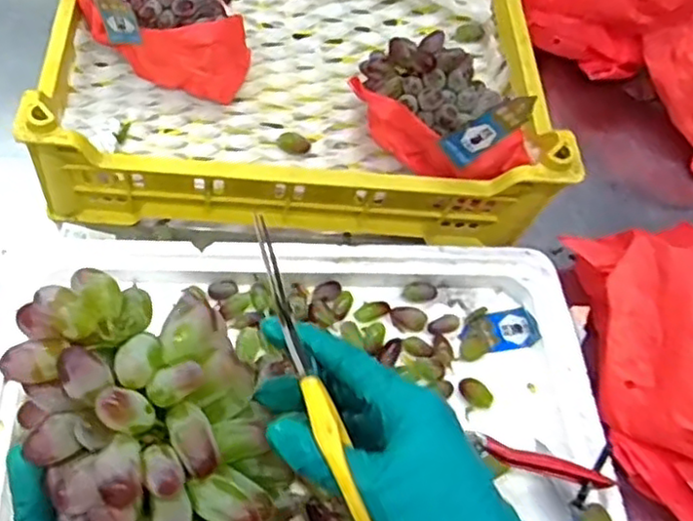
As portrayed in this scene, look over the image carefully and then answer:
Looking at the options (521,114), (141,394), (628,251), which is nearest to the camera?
(141,394)

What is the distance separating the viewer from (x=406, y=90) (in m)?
0.595

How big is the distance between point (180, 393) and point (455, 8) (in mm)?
600

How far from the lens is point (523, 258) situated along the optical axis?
0.633m

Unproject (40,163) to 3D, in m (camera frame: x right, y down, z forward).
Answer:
(-0.265, -0.084, 0.533)

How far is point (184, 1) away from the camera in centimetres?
58.5

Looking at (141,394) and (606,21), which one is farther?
(606,21)

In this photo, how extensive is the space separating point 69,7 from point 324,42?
0.276m

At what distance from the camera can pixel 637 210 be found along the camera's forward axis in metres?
0.780

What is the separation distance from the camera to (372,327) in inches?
23.80

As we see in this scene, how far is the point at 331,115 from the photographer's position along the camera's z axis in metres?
0.668

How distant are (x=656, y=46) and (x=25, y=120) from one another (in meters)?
0.662

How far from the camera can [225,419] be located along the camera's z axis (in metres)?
0.302

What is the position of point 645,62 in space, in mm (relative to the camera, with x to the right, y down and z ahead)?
(328, -226, 797)

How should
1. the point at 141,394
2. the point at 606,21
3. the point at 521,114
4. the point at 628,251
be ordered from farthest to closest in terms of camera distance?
1. the point at 606,21
2. the point at 628,251
3. the point at 521,114
4. the point at 141,394

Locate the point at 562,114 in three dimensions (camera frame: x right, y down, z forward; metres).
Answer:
(0.247, -0.176, 0.822)

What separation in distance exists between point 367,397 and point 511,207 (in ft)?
1.230

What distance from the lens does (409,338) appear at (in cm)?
60.7

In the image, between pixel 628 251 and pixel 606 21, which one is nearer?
pixel 628 251

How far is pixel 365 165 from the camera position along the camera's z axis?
64.6 centimetres

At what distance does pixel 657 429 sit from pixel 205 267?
0.375 metres

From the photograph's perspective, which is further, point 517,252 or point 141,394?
point 517,252

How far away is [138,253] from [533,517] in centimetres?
38.0
